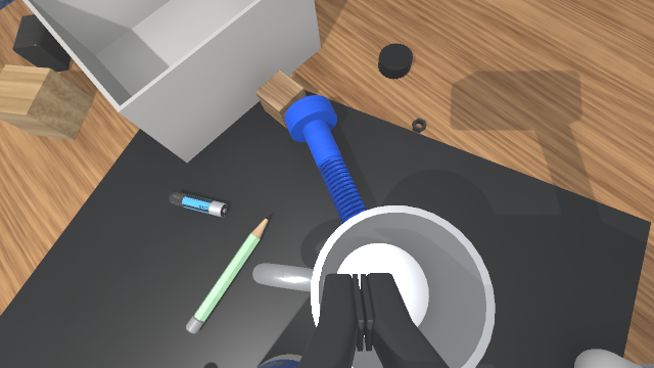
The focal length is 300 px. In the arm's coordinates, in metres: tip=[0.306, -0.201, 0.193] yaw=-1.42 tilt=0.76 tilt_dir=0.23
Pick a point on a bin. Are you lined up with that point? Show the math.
Bin: at (196, 79)
Going straight down, the gripper lands at: (357, 287)
Gap right in the picture ≈ -0.101 m
Gap up in the picture ≈ 0.134 m
Picture right, in the arm's axes = (cos(yaw), sin(yaw)) = (cos(-1.42), sin(-1.42)) = (0.150, -0.989)
Picture up, in the arm's axes = (-sin(yaw), cos(yaw)) = (0.989, 0.150)
Move = gap right · picture right + gap up · picture up = -0.101 · (0.150, -0.989) + 0.134 · (0.989, 0.150) = (0.117, 0.120) m
Target = tip + move = (0.306, -0.201) + (0.117, 0.120) = (0.423, -0.081) m
Length of the move = √(0.117² + 0.120²) = 0.168 m
Lined up (within 0.02 m)? 0.168 ≥ 0.02, so no
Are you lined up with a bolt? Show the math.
Bolt: at (325, 150)
Going straight down, the gripper lands at: (357, 287)
Gap right in the picture ≈ -0.019 m
Gap up in the picture ≈ 0.091 m
Picture right, in the arm's axes = (cos(yaw), sin(yaw)) = (cos(-1.42), sin(-1.42)) = (0.150, -0.989)
Picture up, in the arm's axes = (-sin(yaw), cos(yaw)) = (0.989, 0.150)
Move = gap right · picture right + gap up · picture up = -0.019 · (0.150, -0.989) + 0.091 · (0.989, 0.150) = (0.087, 0.032) m
Target = tip + move = (0.306, -0.201) + (0.087, 0.032) = (0.393, -0.169) m
Length of the move = √(0.087² + 0.032²) = 0.093 m
Lined up (within 0.02 m)? 0.093 ≥ 0.02, so no
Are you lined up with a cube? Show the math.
Cube: at (279, 95)
Going straight down, the gripper lands at: (357, 287)
Gap right in the picture ≈ -0.052 m
Gap up in the picture ≈ 0.140 m
Picture right, in the arm's axes = (cos(yaw), sin(yaw)) = (cos(-1.42), sin(-1.42)) = (0.150, -0.989)
Picture up, in the arm's axes = (-sin(yaw), cos(yaw)) = (0.989, 0.150)
Move = gap right · picture right + gap up · picture up = -0.052 · (0.150, -0.989) + 0.140 · (0.989, 0.150) = (0.131, 0.072) m
Target = tip + move = (0.306, -0.201) + (0.131, 0.072) = (0.437, -0.129) m
Length of the move = √(0.131² + 0.072²) = 0.149 m
Lined up (within 0.02 m)? 0.149 ≥ 0.02, so no
